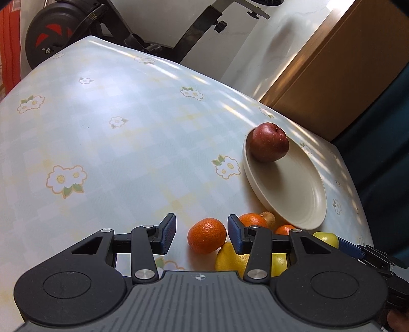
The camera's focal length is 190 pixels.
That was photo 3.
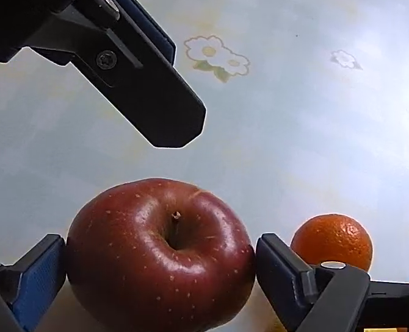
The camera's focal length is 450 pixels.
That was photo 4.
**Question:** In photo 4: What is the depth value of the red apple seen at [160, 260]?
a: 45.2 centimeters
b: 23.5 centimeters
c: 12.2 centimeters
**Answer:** c

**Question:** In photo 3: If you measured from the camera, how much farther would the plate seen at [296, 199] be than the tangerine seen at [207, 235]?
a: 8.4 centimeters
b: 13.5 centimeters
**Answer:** b

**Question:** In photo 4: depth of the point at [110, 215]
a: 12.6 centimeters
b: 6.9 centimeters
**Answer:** a

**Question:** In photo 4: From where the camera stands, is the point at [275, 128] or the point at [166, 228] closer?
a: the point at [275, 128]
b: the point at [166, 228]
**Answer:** b

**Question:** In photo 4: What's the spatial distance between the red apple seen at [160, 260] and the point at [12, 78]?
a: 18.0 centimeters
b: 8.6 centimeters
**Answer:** a

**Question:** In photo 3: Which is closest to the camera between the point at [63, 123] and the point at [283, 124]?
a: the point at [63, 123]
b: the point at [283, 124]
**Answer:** a

